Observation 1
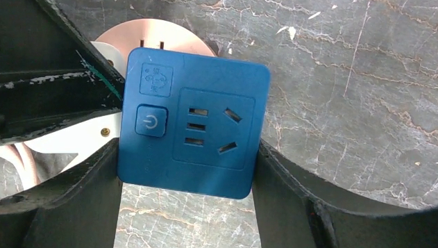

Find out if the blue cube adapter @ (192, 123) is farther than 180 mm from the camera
No.
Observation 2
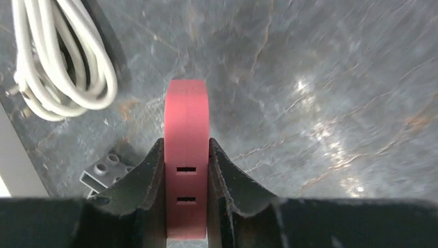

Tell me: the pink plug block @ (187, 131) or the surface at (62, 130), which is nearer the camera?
The pink plug block @ (187, 131) is nearer the lens.
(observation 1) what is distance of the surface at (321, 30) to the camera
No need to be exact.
Approximately 201 mm.
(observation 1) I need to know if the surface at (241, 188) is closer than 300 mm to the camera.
Yes.
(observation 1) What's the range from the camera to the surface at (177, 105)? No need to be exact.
Roughly 122 mm.
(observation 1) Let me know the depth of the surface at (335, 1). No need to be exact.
Around 197 mm.
